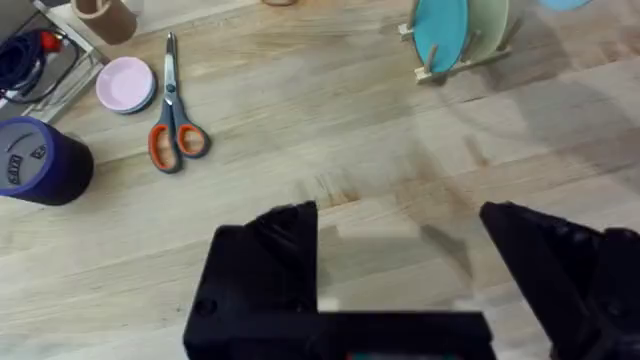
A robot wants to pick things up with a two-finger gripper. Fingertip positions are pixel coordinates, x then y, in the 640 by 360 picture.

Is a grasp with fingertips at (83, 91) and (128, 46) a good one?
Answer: No

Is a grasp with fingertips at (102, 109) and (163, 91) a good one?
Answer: Yes

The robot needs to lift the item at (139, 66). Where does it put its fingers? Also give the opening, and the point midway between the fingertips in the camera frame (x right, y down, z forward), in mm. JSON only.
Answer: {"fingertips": [[108, 112], [152, 64]], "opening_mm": 90, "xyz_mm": [-263, -134, 513]}

